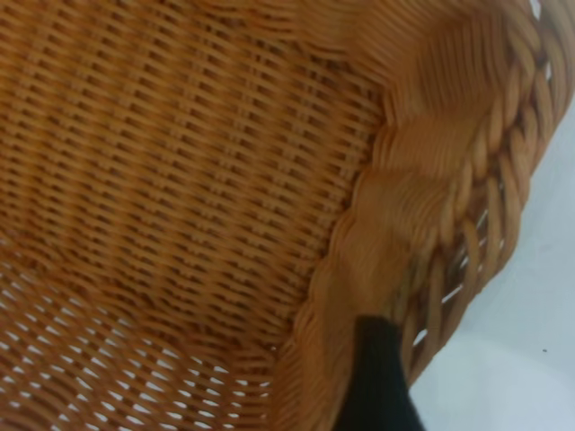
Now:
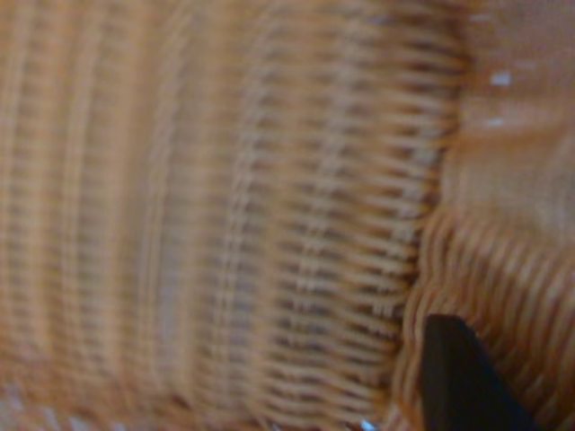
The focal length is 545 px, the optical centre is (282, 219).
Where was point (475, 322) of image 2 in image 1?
moved
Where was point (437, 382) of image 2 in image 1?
on the gripper
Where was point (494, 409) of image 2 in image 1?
on the gripper
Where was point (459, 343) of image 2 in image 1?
on the gripper
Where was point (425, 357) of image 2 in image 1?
on the gripper
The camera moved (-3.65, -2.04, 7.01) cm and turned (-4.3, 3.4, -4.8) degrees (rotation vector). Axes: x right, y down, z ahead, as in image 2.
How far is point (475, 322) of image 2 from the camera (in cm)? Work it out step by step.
Match in image 1: it moved, so can't triangulate
Depth ≈ 11.9 cm
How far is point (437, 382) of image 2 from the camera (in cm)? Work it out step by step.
Match in image 1: it moves with the camera, so can't triangulate
Depth ≈ 10.8 cm
